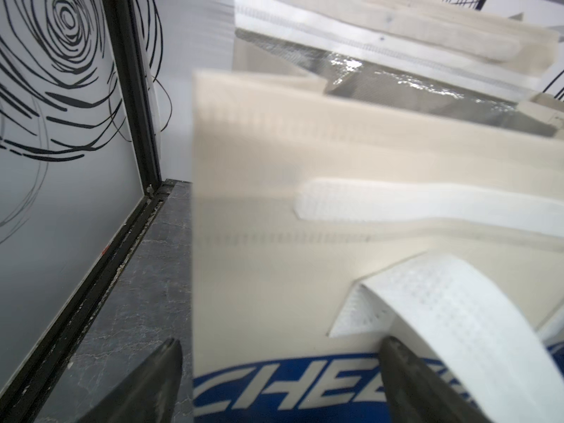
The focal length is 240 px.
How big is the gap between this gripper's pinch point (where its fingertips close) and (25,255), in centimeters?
31.9

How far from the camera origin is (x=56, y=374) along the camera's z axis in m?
0.227

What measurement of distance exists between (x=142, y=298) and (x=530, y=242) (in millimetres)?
345

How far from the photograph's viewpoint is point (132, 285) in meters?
0.301

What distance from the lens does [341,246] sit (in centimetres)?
6.5

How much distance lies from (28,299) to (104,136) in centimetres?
22.2

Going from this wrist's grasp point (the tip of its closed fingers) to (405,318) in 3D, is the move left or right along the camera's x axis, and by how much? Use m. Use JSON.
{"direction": "right", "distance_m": 0.035}

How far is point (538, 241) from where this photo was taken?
76mm

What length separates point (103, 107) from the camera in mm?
348

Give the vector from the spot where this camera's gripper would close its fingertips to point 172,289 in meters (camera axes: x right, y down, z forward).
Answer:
(-0.143, 0.045, 0.212)

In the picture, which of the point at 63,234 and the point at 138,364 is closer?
the point at 138,364

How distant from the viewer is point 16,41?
0.223 m

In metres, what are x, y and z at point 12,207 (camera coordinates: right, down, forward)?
(-0.272, -0.004, 0.234)

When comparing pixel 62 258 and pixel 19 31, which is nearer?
pixel 19 31

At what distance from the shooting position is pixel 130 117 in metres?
0.410

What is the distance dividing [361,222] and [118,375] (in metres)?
0.290

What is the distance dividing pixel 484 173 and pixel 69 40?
1.370ft

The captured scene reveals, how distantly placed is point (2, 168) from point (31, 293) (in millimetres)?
133

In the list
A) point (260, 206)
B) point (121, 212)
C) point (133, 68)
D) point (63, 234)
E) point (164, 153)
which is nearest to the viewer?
point (260, 206)

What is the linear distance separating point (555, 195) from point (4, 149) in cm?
38.0

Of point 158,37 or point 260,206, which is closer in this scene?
point 260,206

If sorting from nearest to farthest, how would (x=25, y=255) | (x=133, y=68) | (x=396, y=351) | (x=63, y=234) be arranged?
1. (x=396, y=351)
2. (x=25, y=255)
3. (x=63, y=234)
4. (x=133, y=68)

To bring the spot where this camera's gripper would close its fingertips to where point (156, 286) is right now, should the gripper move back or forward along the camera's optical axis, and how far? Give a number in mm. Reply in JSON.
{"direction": "forward", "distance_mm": 211}

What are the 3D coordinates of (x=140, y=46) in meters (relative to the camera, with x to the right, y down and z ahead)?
(-0.225, -0.245, 0.372)

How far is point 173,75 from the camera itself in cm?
41.4

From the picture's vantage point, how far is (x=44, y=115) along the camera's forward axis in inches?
10.17

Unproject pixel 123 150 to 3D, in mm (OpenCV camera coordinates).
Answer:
(-275, -99, 407)
